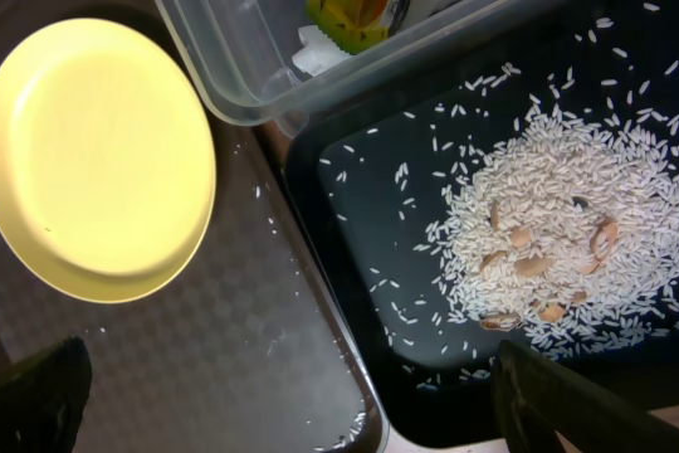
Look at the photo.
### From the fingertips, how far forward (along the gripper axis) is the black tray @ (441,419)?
Around 4.1 inches

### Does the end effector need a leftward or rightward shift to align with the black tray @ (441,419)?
Right

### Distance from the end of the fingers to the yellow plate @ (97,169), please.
Around 9.6 inches

